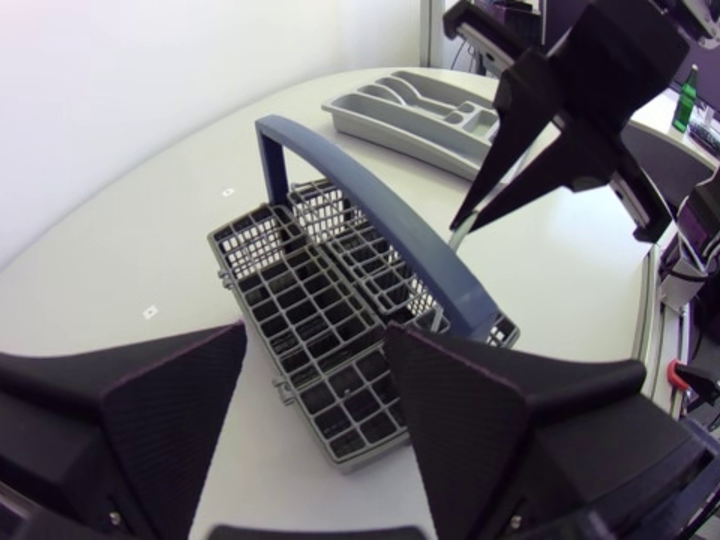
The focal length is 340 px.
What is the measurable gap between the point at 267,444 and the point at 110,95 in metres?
0.66

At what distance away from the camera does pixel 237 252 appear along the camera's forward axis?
0.884 ft

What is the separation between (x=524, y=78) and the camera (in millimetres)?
126

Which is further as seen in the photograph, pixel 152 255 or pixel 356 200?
pixel 152 255

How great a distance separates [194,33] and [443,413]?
78.2cm

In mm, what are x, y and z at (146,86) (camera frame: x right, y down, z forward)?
(-421, -368, 509)

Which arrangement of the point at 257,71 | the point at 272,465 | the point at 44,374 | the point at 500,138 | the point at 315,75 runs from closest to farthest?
the point at 44,374
the point at 500,138
the point at 272,465
the point at 257,71
the point at 315,75

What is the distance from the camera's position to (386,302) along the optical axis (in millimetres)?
230

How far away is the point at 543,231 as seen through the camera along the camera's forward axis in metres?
0.44

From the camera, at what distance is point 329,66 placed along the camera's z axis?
2.915ft

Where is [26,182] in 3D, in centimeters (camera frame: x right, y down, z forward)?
(-61.3, -15.2, 38.4)

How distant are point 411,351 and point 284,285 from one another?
16.5cm

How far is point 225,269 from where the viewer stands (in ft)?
0.81

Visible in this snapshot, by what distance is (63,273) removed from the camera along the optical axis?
386 millimetres

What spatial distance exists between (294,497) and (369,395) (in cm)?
14.9

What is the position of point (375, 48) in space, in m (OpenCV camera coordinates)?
(0.077, -0.760, 1.000)

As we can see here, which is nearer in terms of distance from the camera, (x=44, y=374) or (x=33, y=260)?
(x=44, y=374)

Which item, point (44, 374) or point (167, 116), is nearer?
point (44, 374)

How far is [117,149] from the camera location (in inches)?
20.84

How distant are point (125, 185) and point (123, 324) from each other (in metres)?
0.34

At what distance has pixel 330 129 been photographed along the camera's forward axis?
0.62 m

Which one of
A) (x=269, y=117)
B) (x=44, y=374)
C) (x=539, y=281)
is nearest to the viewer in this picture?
(x=44, y=374)

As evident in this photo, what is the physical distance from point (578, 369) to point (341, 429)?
145 millimetres
